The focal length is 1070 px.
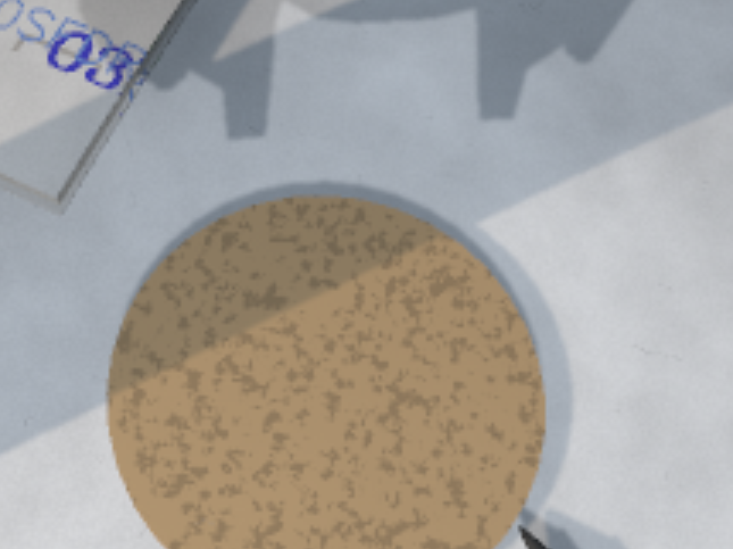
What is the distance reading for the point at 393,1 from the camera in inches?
10.88

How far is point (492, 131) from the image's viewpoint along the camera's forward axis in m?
0.27

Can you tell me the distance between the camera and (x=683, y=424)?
0.24m

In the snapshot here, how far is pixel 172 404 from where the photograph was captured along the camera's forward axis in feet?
0.73

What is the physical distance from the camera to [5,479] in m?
0.21

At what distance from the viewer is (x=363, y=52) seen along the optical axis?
26.8 centimetres
